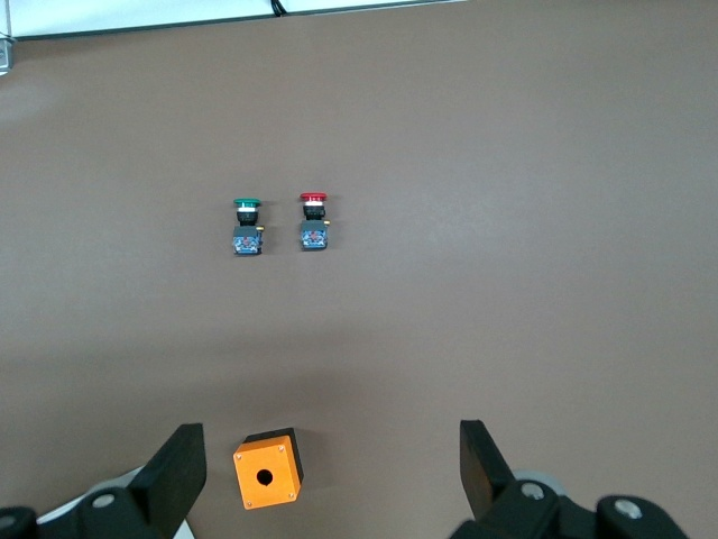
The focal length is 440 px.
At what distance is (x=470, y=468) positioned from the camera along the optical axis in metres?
0.136

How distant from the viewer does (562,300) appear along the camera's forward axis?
2.036 feet

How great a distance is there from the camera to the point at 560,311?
0.621 m

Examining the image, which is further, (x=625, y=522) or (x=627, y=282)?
(x=627, y=282)

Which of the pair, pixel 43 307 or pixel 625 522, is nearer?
pixel 625 522

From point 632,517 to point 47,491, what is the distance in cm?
82.5

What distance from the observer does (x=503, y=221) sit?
2.040 feet

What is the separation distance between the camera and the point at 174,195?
638mm

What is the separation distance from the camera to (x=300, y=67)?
2.062 feet

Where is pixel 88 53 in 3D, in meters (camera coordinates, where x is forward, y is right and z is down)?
(0.640, -0.408, -0.325)

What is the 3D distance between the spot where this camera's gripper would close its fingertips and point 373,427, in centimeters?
50.0

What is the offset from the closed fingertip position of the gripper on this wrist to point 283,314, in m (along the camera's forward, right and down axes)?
(0.472, -0.104, 0.004)

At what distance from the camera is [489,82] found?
0.618 meters

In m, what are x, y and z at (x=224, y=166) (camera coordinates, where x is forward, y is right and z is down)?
(0.635, -0.200, -0.153)

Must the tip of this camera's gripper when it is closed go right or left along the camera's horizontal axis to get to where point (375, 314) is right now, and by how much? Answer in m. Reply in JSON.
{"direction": "right", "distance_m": 0.031}

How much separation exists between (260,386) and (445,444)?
28.4cm

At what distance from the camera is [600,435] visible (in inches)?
24.48

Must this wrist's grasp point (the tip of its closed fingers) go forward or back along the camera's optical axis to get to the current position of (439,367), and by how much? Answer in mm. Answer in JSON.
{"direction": "forward", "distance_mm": 465}

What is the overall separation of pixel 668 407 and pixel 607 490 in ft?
0.486

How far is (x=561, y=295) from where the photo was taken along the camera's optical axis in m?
0.620

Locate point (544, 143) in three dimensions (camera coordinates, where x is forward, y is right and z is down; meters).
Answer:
(0.617, 0.261, -0.183)

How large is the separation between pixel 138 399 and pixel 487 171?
24.19 inches

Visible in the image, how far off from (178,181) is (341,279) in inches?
11.03

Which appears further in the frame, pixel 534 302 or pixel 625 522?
pixel 534 302

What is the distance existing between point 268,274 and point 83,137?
0.346m
